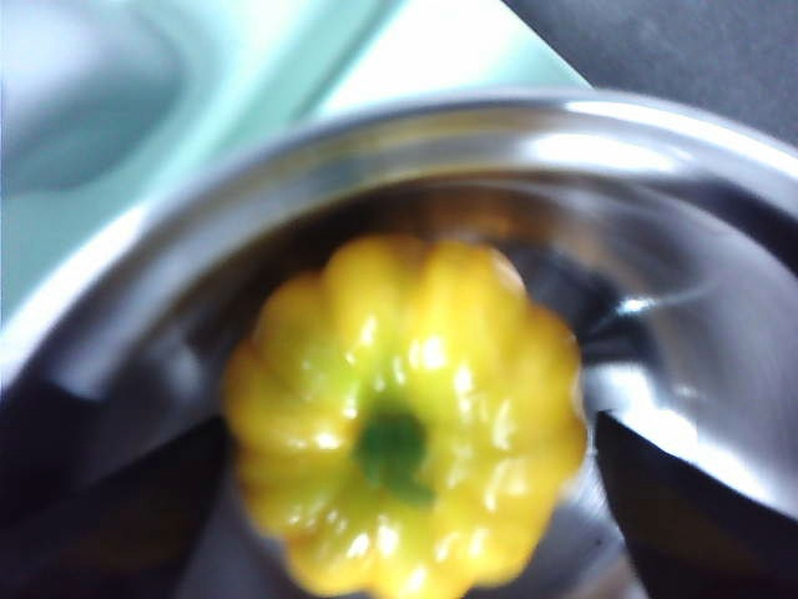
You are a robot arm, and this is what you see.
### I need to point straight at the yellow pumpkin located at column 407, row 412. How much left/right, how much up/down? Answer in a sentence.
Adjust 0.1 cm to the left and 1.8 cm up.

